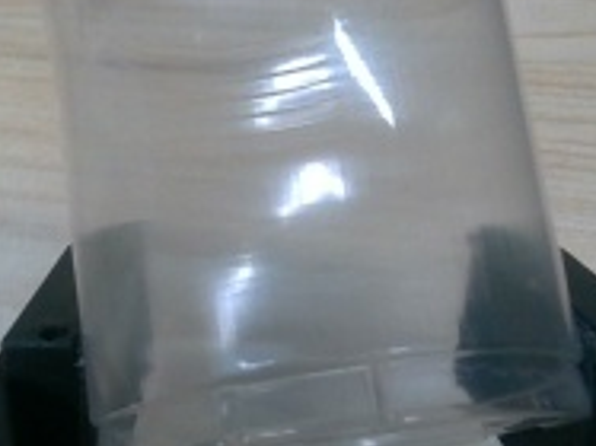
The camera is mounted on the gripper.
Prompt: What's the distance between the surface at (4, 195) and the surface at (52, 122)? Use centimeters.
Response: 2.3 cm

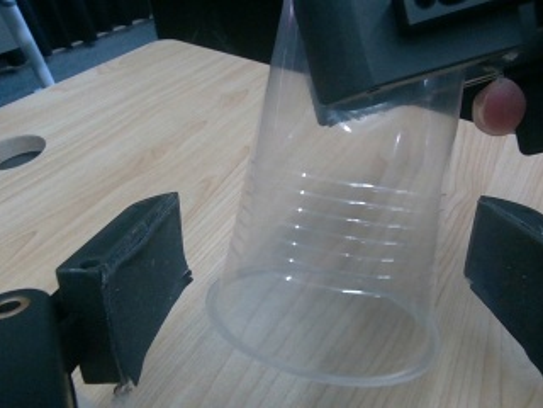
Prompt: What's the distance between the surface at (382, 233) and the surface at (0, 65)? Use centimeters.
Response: 228.1 cm

